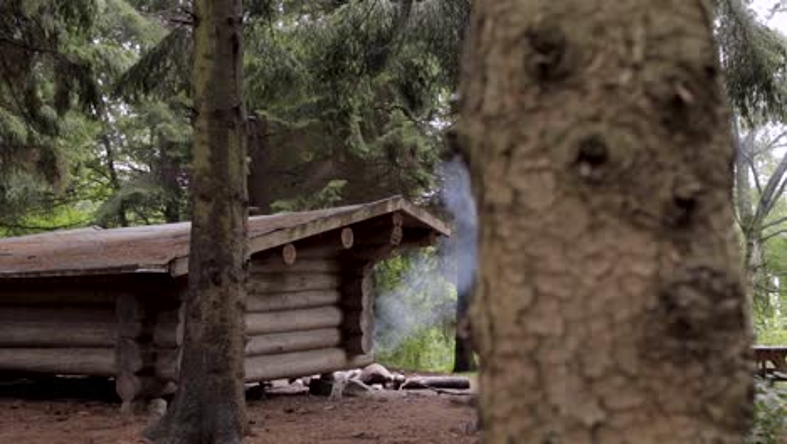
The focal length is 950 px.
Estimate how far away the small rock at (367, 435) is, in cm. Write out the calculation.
Endpoints: (351, 436), (379, 436)
True span: about 27.8 cm
Span in the image = 379 - 351 = 28 px
Depth = focal length * true span / span in the image = 950 * 27.8 / 28 = 943.2 cm
